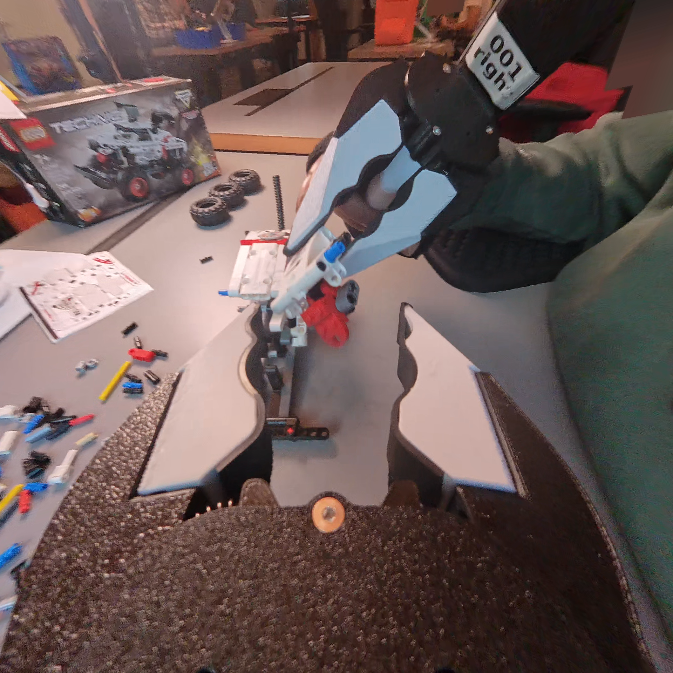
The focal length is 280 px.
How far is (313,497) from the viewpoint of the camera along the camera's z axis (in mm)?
192

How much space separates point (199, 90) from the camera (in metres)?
2.745

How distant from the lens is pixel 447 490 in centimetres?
6.4

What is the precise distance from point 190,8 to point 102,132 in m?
3.491

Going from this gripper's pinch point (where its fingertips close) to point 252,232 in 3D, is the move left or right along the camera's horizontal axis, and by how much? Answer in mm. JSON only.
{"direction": "left", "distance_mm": 83}

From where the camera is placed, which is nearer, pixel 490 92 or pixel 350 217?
pixel 490 92

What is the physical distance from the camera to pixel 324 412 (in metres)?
0.231

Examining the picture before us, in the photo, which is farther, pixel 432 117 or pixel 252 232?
pixel 252 232

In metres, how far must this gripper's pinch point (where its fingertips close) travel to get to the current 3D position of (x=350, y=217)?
0.114

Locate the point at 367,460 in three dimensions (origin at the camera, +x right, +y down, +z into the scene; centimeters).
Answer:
(2.3, 9.0, 20.6)

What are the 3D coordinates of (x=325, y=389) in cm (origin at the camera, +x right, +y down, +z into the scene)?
(-1.0, 4.6, 24.5)

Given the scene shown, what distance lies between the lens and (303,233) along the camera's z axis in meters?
0.140

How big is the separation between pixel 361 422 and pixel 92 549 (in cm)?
18.8

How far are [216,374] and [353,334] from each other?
20.2 centimetres

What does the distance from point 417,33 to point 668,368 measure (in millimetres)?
3536

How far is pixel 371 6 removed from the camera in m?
3.645

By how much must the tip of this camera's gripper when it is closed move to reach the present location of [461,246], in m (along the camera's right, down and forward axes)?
(0.152, -0.094, 0.190)

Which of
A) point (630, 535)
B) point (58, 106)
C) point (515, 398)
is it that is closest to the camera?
point (630, 535)

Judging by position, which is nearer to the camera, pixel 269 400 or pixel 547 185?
pixel 269 400

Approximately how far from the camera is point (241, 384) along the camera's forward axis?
86 millimetres

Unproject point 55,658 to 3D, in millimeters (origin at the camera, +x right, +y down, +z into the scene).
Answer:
(-38, 44, 39)

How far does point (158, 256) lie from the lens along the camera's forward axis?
38.7 cm

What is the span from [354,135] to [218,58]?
12.351ft

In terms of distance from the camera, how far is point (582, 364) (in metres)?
0.212

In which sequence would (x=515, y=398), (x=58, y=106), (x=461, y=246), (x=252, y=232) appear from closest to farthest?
1. (x=515, y=398)
2. (x=252, y=232)
3. (x=461, y=246)
4. (x=58, y=106)

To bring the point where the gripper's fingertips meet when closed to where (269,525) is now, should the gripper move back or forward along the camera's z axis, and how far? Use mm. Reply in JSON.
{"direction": "back", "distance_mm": 102}

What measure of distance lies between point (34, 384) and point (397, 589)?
35.9cm
